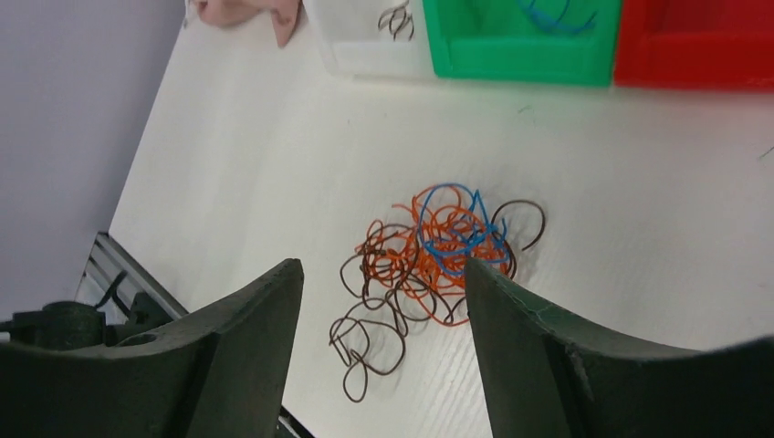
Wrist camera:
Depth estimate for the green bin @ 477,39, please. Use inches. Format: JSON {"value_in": 10.3}
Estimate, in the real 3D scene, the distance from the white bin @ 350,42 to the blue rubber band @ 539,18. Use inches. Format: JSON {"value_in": 5.9}
